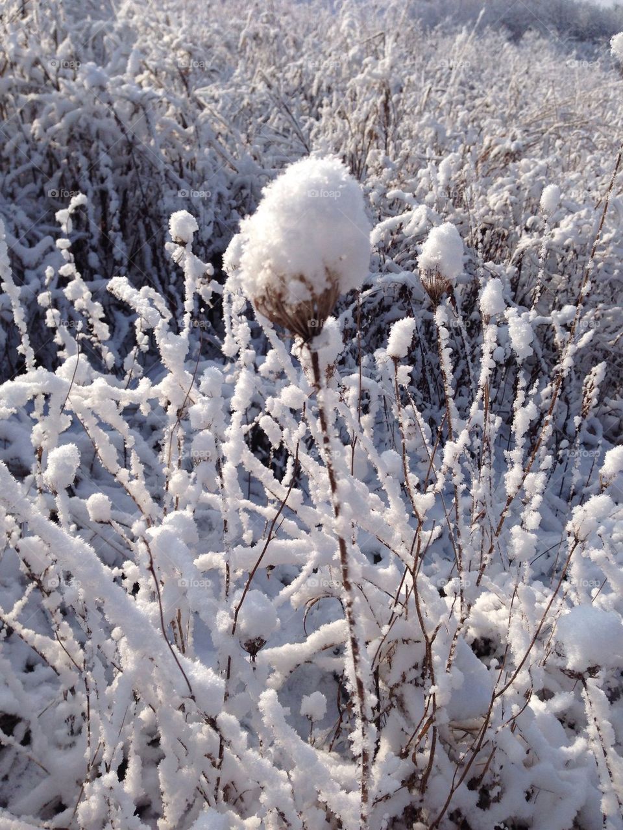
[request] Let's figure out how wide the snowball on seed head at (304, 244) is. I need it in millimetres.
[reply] 54 mm.
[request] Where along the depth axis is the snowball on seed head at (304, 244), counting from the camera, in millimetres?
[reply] 289 mm.
